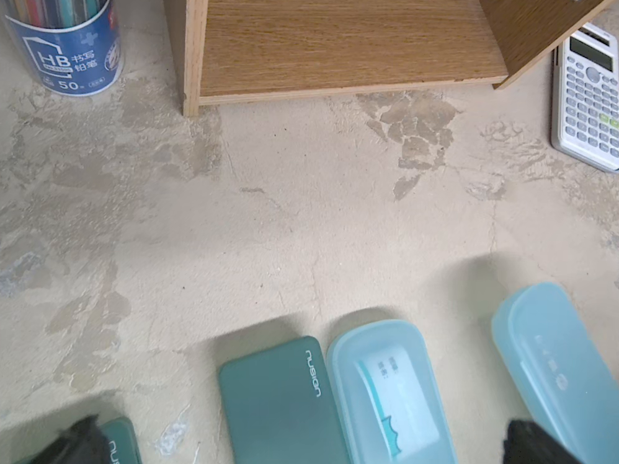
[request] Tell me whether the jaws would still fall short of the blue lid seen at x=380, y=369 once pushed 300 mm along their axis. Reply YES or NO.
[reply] NO.
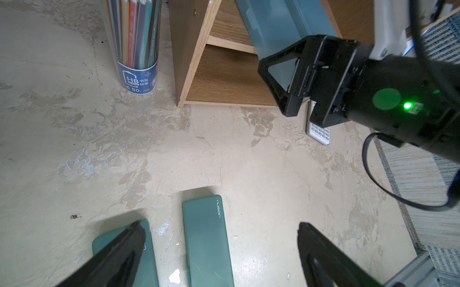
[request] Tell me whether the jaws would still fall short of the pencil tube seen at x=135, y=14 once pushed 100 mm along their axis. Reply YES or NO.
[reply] YES.
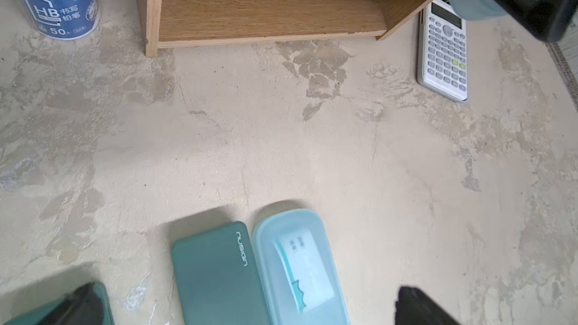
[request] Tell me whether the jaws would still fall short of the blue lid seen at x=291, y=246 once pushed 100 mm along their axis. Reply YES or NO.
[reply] YES.
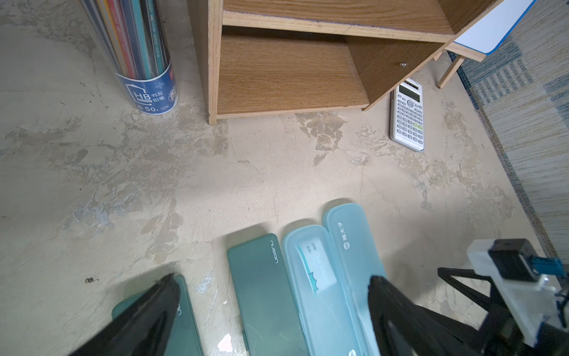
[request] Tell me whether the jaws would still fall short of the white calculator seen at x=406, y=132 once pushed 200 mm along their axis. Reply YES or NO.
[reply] YES.
